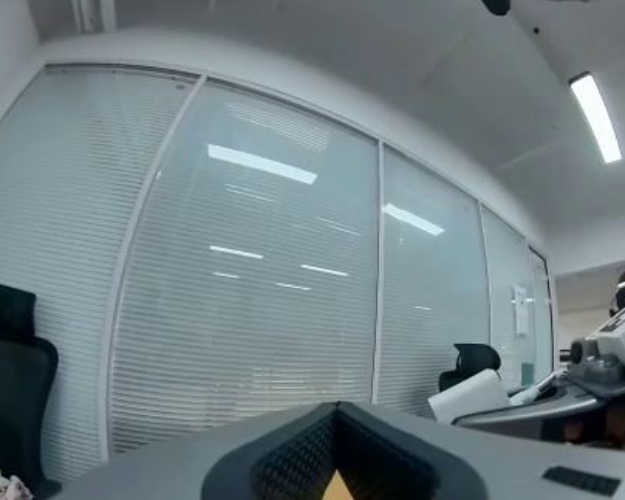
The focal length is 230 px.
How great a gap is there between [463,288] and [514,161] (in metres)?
1.899

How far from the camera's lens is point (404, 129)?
1.611m

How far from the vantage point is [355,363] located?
0.923 m

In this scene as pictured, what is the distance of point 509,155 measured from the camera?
2.227 metres

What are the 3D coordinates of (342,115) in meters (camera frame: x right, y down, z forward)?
(0.172, -0.840, 1.379)

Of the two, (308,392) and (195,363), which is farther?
(308,392)

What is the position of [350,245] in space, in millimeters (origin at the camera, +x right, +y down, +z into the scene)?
(178, -24, 1098)

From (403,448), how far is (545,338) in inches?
133.20

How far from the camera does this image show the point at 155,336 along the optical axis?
0.700 m

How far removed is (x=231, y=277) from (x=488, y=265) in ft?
5.945

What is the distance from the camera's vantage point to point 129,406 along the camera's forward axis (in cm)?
58.3

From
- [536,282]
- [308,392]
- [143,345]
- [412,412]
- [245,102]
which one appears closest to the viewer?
[143,345]

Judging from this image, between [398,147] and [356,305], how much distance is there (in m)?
1.100

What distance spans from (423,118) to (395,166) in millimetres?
816

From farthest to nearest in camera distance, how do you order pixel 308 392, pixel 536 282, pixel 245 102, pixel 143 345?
pixel 536 282 > pixel 245 102 > pixel 308 392 > pixel 143 345

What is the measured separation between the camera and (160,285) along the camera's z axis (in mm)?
760

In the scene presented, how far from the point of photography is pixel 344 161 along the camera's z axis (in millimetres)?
1255

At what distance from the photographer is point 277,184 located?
3.470 ft

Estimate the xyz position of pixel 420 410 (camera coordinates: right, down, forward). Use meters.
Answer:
(0.551, 0.821, 0.945)

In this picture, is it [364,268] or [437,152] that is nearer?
[364,268]

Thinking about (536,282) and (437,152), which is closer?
(437,152)

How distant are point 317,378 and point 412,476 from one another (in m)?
0.916

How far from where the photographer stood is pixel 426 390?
39.26 inches
